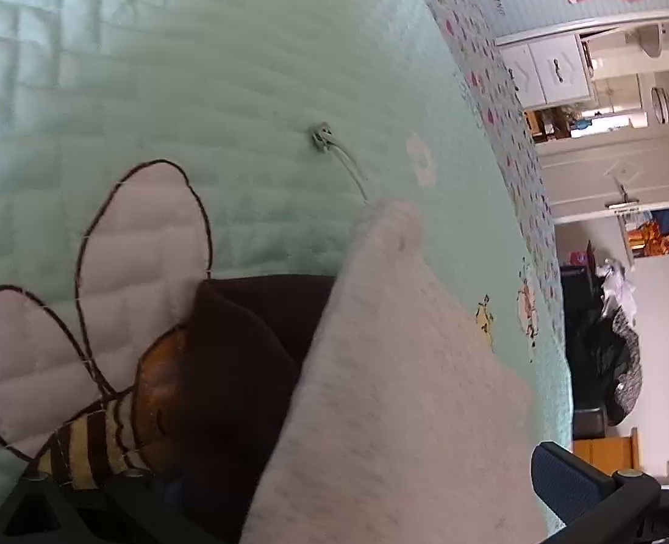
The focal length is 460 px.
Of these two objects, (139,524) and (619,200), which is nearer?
(139,524)

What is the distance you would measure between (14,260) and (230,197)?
0.249ft

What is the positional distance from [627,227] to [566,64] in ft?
4.031

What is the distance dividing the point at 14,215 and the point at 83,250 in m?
0.021

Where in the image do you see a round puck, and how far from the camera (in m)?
[322, 134], 0.196 m

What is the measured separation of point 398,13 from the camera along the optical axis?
1.086ft

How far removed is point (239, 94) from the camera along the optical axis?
15.4cm

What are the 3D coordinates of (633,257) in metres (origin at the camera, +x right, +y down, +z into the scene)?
(1.943, -0.158, 2.552)

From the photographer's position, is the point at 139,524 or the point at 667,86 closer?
the point at 139,524

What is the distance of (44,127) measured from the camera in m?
0.084

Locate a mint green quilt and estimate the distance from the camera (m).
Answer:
[75, 100], 0.094 m

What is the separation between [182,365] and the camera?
11.5cm

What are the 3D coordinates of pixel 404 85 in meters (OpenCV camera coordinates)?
(0.046, -0.134, 0.306)

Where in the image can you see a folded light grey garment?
[399, 405]

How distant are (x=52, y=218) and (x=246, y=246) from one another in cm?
6.8

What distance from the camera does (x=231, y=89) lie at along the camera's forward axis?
150 millimetres

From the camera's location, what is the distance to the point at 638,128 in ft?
9.081

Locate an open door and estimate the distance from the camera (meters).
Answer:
[655, 168], 2.538 meters

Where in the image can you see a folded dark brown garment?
(240,369)

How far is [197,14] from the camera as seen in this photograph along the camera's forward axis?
137 millimetres

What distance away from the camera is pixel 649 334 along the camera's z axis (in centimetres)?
217.4

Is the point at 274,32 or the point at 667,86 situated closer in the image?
the point at 274,32
